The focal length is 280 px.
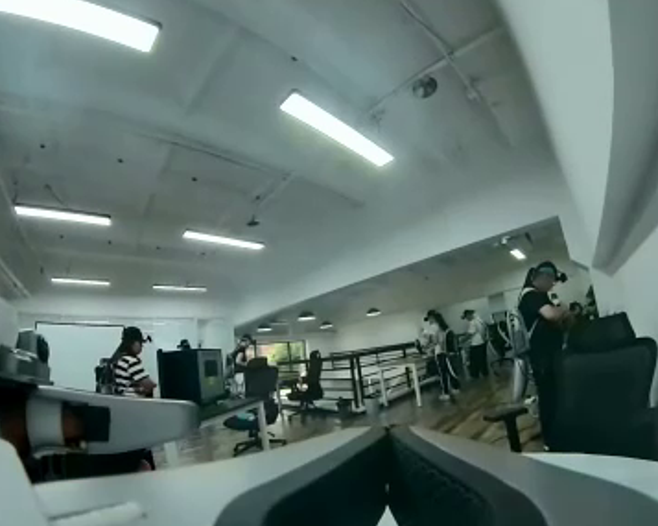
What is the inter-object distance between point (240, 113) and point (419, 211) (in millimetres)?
2482

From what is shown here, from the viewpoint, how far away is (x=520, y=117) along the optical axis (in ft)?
7.587

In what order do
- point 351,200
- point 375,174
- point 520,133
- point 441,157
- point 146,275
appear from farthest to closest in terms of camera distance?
point 146,275 → point 351,200 → point 375,174 → point 441,157 → point 520,133

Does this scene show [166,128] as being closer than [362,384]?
Yes

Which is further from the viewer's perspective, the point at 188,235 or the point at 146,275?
the point at 146,275

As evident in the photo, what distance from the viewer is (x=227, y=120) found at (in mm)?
2822

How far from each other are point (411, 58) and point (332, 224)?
325.2 cm

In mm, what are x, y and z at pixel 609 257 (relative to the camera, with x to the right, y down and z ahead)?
(2196, -112, 1538)

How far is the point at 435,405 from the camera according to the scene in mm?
3654

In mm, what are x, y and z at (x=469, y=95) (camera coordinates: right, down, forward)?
(1116, -1477, 2029)

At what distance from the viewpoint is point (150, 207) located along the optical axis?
14.519 ft

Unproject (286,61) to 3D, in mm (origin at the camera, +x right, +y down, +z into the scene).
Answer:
(-418, -1690, 2177)

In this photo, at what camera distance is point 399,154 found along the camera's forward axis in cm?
326.0

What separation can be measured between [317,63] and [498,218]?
2436 millimetres

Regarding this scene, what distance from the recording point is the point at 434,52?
6.154 feet

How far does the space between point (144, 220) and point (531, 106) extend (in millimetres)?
5905

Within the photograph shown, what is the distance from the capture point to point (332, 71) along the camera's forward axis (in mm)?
2129

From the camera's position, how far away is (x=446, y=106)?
2.433 m

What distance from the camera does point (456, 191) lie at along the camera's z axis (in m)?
3.311

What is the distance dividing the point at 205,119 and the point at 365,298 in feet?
13.679

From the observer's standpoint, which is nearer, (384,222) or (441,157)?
(441,157)

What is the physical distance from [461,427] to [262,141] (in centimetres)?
394.2

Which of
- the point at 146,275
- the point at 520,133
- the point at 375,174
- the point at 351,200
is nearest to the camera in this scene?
the point at 520,133
